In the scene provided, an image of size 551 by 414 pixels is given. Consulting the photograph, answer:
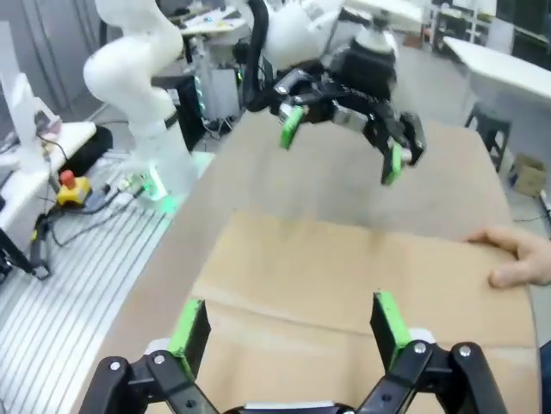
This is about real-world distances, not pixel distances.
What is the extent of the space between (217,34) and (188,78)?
390 millimetres

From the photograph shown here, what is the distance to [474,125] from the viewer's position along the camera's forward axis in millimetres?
1923

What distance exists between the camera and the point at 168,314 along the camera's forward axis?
14.77 inches

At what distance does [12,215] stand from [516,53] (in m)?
5.982

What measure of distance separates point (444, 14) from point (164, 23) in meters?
5.149

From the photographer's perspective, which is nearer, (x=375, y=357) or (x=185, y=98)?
(x=375, y=357)

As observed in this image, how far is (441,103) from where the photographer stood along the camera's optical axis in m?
2.751

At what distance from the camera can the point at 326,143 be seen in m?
0.632

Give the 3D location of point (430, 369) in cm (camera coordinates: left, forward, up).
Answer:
(-4.9, 8.6, -5.1)

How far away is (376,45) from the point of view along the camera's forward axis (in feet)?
0.904

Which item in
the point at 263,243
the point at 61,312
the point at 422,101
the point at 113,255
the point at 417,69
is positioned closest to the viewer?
the point at 263,243

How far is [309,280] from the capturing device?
286mm

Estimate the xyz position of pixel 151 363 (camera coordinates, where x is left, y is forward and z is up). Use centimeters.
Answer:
(4.2, 8.8, -4.9)

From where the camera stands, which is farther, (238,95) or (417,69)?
(417,69)

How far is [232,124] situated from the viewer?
93.10 inches

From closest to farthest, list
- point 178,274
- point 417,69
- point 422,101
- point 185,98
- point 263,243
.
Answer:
point 263,243 < point 178,274 < point 185,98 < point 422,101 < point 417,69

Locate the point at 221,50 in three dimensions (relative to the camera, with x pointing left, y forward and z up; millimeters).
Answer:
(417, 2011, 1167)

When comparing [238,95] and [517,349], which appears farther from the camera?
[238,95]

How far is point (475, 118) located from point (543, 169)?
2.120ft

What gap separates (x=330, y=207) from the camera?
49.8 centimetres

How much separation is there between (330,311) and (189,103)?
6.816 ft

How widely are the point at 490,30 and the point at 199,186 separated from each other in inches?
204.11

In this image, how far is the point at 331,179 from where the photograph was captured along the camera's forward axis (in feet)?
1.793
